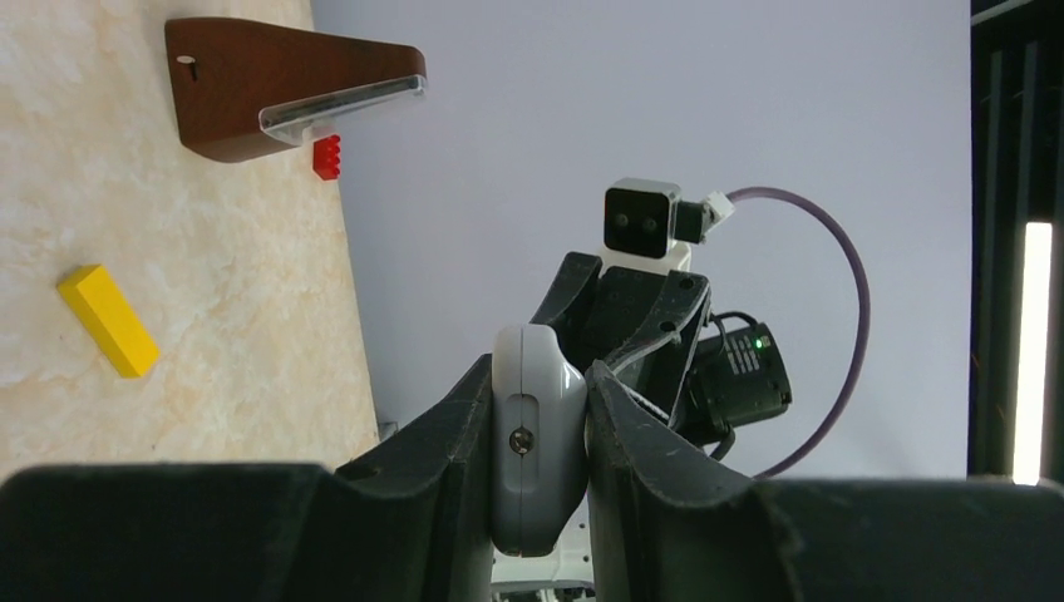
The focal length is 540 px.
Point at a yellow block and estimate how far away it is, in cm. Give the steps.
Position in the image: (90, 291)
Opposite edges: (76, 271), (145, 371)
Apparent size = √((145 − 76)² + (371 − 271)²) = 121 px
Real size ≈ 7.6 cm
Depth = focal length × real size / apparent size = 540 × 7.6 / 121 = 33.9 cm
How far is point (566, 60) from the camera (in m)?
0.789
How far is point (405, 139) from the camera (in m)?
0.808
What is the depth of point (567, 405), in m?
0.115
